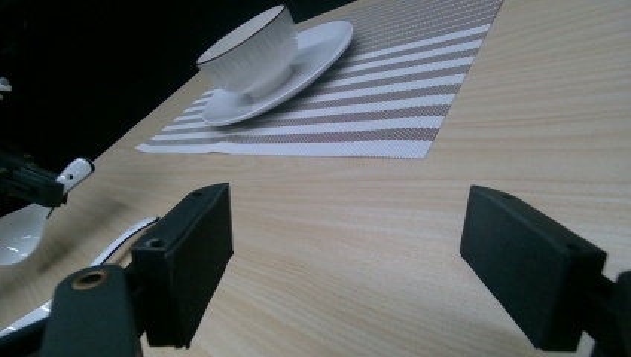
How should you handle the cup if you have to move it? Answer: Gently, keeping it upright.
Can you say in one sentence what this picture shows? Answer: A white cup on a saucer sits on a striped placemat on a light wooden table, seen between two black gripper fingers.
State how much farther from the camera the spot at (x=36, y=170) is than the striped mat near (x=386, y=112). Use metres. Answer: 0.064 m
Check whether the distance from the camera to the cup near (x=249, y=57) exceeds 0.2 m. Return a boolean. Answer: true
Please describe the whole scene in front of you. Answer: My black gripper fingers are open over a pale wood-grain tabletop. Further back, a white cup and saucer rest on a grey and white striped placemat. At the left, another dark gripper is by a white spoon, and the background beyond the table is black.
